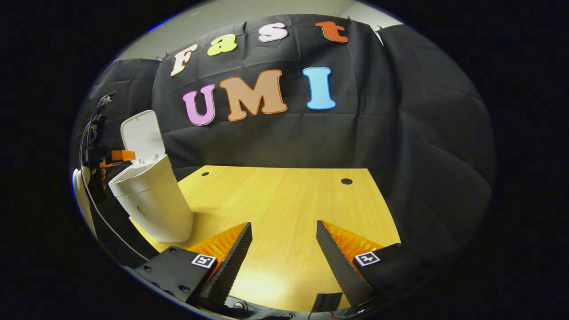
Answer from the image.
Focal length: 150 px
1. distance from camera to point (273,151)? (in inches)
35.8 inches
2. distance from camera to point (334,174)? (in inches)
30.6 inches
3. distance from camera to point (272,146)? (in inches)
35.1 inches
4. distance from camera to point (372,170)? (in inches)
34.4 inches
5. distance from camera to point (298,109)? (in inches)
30.2 inches
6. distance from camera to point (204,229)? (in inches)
17.2 inches
